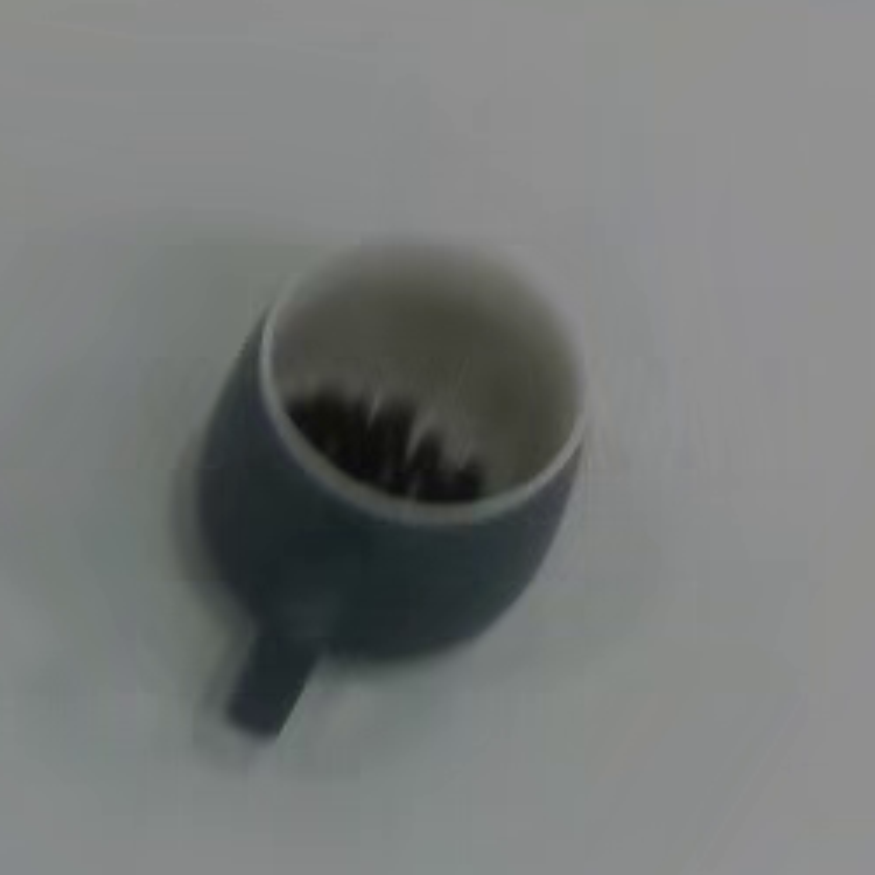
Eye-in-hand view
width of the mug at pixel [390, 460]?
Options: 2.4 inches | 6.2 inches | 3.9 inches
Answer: 3.9 inches
